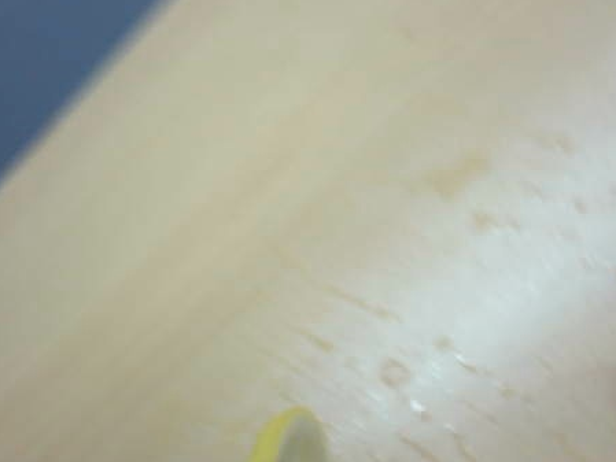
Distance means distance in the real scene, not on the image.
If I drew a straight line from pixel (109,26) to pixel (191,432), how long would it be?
30.0 cm
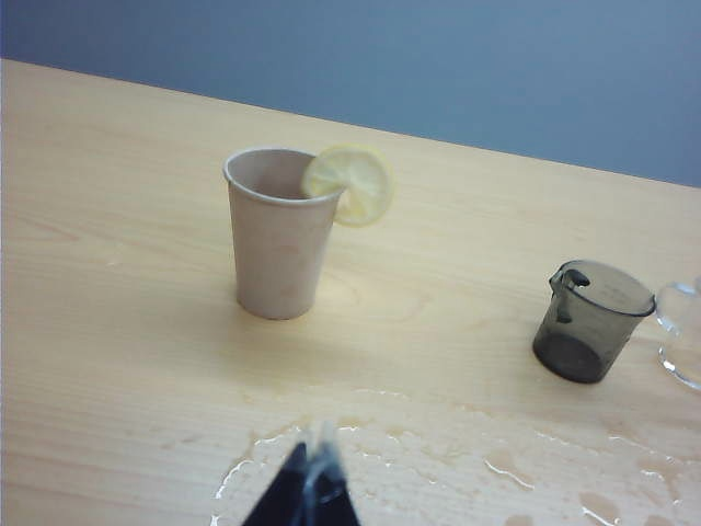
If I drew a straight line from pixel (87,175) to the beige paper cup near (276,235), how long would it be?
26.2 cm
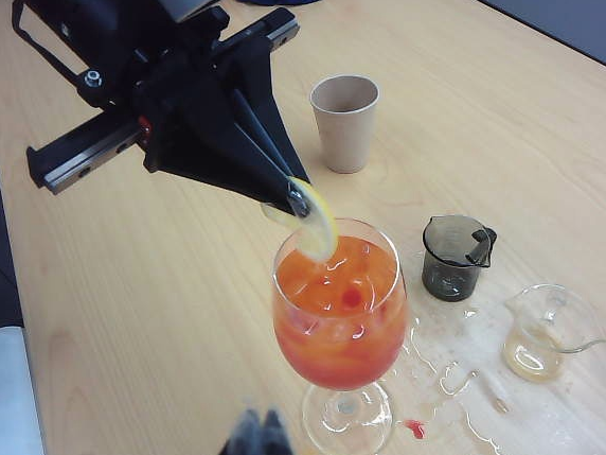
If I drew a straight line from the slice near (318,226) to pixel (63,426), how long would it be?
31.6 cm
